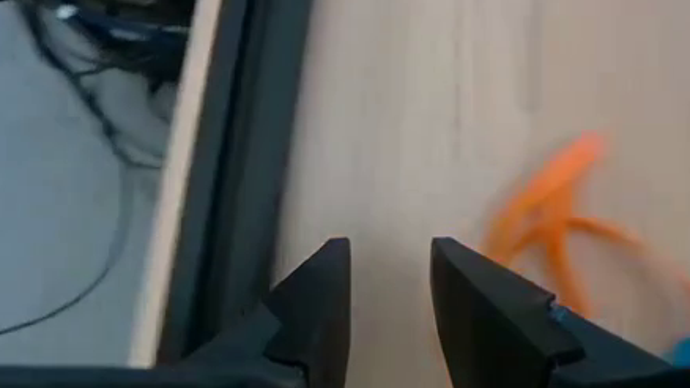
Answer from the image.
The short orange stretch located at column 542, row 204 — how much sideways and how much up or down to line up (mm)?
Answer: 39 right / 5 up
how far ahead of the gripper tips is the short orange stretch located at column 542, row 204 along its axis
Measure in mm. Number only.
Answer: 22
